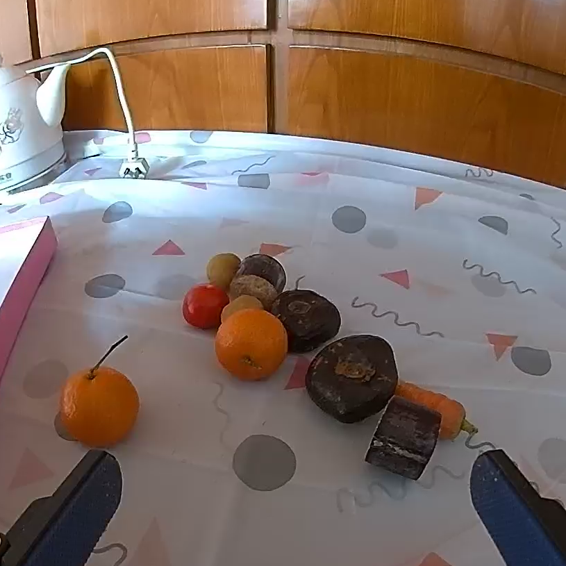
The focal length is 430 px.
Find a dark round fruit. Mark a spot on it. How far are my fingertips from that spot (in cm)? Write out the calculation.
Where the fingertips would meet: at (299, 442), depth ≈ 12.9 cm
Dark round fruit: at (260, 265), depth ≈ 27.3 cm
Ahead = object depth - fingertip depth = 27.3 - 12.9 = 14.4 cm
Right of the fingertips ≈ -2.4 cm
Down from the fingertips ≈ -7.5 cm
Straight-line distance = sqrt(ahead^2 + right^2 + down^2) = sqrt(14.4^2 + (-2.4)^2 + (-7.5)^2) = 16.4 cm
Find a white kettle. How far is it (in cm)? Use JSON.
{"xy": [10, 121], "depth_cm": 38.7}
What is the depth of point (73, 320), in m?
0.263
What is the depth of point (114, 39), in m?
0.437
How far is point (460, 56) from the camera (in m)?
0.382
